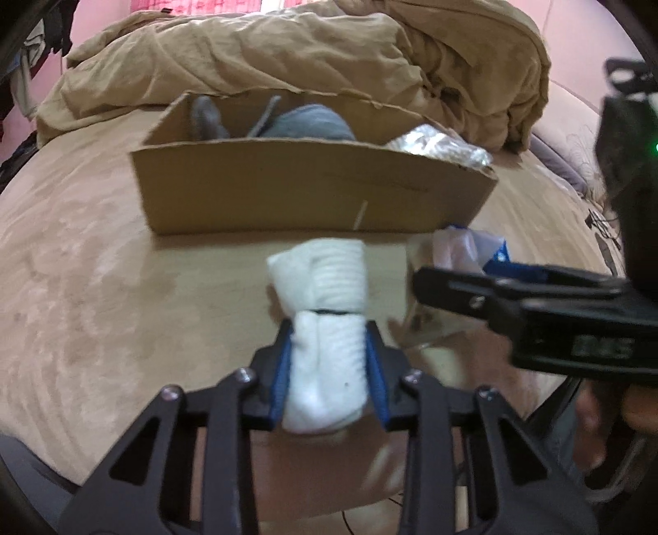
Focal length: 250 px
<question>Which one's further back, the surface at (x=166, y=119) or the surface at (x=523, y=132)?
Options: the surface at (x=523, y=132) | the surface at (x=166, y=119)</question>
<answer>the surface at (x=523, y=132)</answer>
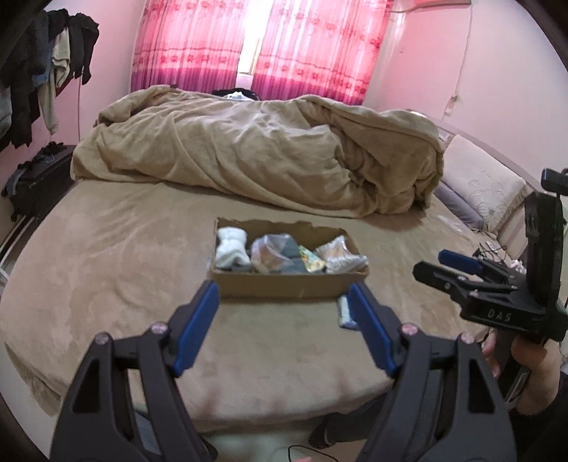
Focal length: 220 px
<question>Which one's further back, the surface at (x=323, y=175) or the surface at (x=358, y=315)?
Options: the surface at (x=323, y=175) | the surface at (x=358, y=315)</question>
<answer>the surface at (x=323, y=175)</answer>
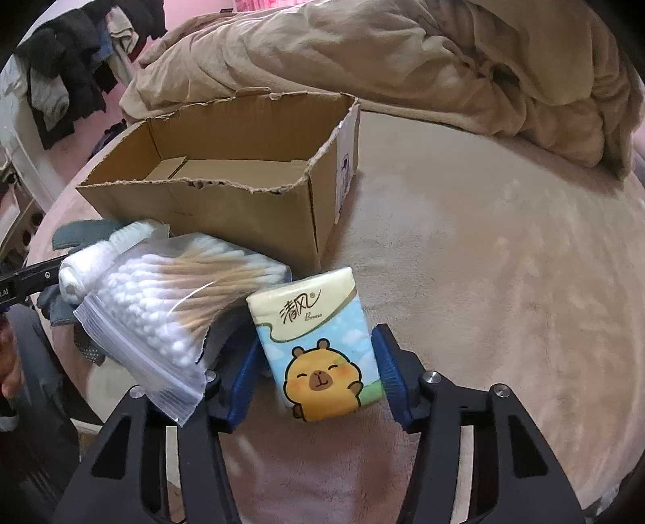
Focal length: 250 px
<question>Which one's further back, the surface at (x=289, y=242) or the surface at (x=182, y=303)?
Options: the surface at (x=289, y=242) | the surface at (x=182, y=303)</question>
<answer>the surface at (x=289, y=242)</answer>
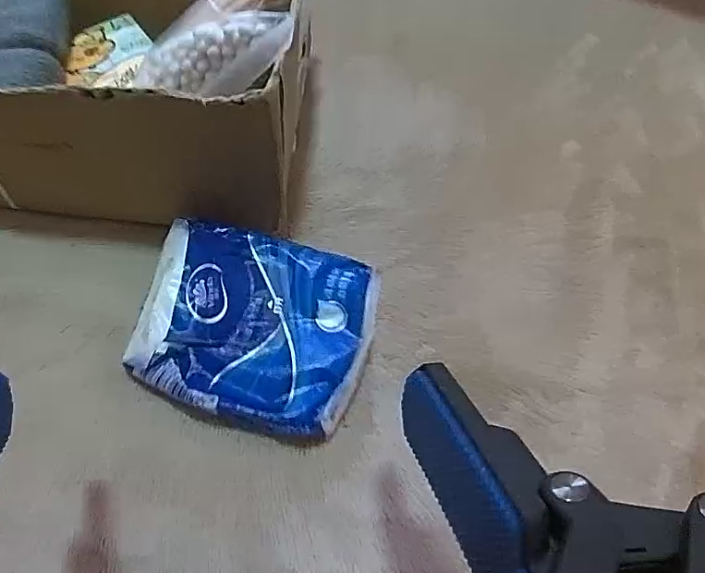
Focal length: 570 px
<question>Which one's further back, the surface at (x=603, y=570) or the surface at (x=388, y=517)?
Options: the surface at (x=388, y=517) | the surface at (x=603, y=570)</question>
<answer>the surface at (x=388, y=517)</answer>
